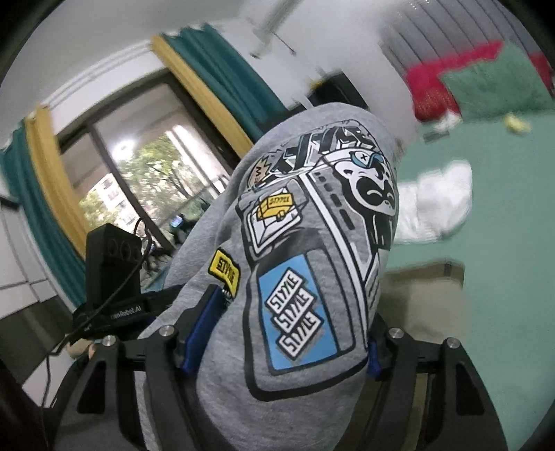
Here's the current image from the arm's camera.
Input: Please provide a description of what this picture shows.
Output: A gripper holds up a printed garment in a room with a large window, curtains, and a green-covered surface on which a pale cloth and cushions rest.
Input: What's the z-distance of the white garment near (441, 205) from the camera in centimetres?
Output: 37.2 centimeters
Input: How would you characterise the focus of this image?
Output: The foreground is in sharp focus, whereas the background is blurred.
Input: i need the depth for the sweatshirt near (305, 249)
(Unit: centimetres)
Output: 8.7 centimeters
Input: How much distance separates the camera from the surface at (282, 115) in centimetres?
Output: 175.9 centimeters
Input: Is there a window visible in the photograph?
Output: Yes, there is.
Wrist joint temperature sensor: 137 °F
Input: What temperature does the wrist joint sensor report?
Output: The wrist joint sensor reports a temperature of 137 °F.
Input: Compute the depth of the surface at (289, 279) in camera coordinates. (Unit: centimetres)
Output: 8.2 centimeters
